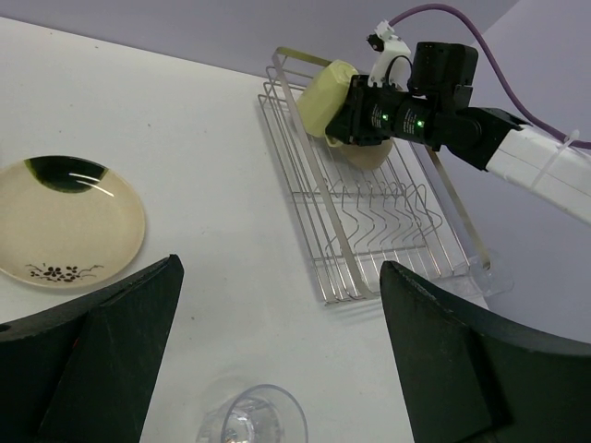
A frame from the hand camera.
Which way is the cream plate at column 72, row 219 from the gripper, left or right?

left

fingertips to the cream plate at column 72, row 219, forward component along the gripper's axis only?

16.5cm

